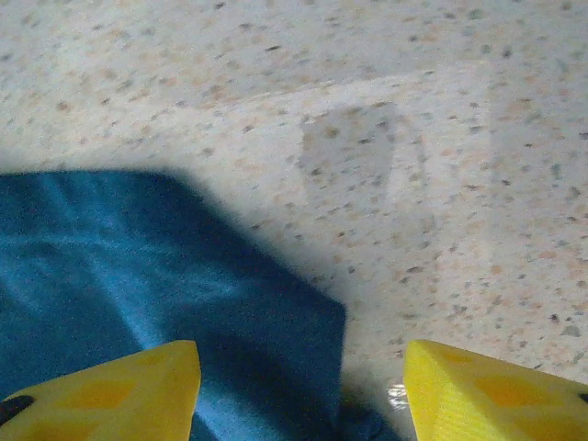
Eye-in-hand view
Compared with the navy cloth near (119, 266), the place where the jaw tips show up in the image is lower.
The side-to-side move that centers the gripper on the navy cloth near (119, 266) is 0.06 meters to the left.
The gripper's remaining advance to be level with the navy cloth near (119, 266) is 0.03 meters.
